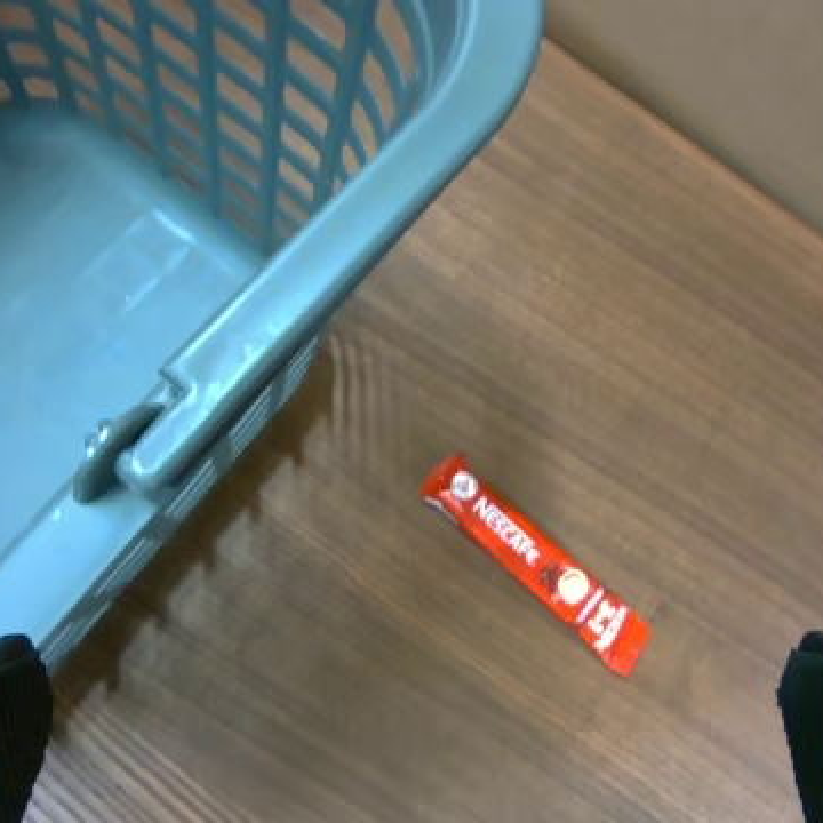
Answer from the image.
The approach-axis offset between the TCP and the basket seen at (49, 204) is 13.4 inches.
Measured sideways from the fingers, the position of the basket is 8.0 inches to the left.
The lateral offset of the slim red foil snack stick from the gripper fingertips is 1.7 inches to the right.
